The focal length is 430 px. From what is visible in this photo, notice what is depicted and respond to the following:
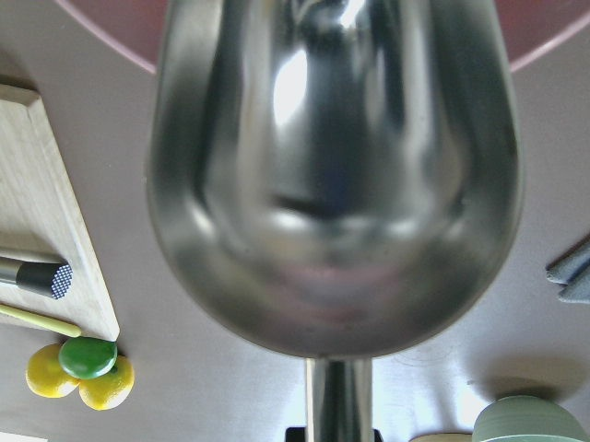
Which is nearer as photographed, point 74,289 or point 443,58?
point 443,58

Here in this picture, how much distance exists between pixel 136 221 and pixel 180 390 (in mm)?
388

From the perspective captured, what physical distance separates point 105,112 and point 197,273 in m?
0.220

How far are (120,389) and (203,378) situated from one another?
109 mm

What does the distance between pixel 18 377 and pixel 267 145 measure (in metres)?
0.778

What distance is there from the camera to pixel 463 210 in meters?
0.106

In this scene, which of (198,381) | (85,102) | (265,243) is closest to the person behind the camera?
(265,243)

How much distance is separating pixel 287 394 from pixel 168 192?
0.570 m

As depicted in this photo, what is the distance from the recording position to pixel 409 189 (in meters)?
0.100

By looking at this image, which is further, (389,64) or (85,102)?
(85,102)

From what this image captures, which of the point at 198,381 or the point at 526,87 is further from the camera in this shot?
the point at 198,381

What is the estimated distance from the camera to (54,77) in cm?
26.3

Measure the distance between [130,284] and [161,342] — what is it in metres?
0.125

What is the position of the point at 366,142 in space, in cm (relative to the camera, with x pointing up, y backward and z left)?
(1.8, -10.0, -1.7)

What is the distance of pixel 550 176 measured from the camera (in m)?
0.278

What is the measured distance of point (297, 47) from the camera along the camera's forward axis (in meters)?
0.105

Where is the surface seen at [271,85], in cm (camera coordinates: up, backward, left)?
(3.2, -10.2, 0.6)

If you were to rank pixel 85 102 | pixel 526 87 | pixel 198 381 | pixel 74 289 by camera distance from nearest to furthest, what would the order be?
pixel 526 87 → pixel 85 102 → pixel 74 289 → pixel 198 381

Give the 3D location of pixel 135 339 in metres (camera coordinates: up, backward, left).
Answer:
(-0.149, -0.529, 0.199)

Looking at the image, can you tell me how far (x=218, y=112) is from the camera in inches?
4.00

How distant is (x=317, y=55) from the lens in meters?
0.105

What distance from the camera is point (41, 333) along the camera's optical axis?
21.53 inches

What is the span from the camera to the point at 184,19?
0.107 meters
